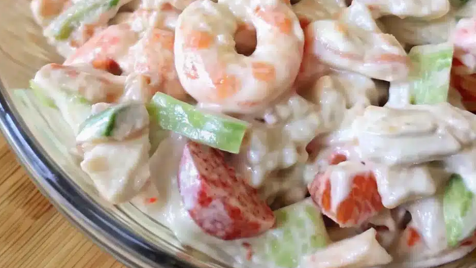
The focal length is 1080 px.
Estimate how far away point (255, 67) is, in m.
0.303
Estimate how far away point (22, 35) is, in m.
0.357
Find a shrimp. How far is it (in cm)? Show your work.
Location: (221, 54)
Edge pixels: (187, 93), (288, 1)
Size in the image = √((288 - 187)² + (93 - 1)²) = 137 px
Physical size ≈ 3.9 cm
Depth = focal length · physical size / size in the image = 1080 · 3.9 / 137 = 30.7 cm
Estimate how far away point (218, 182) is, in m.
0.298
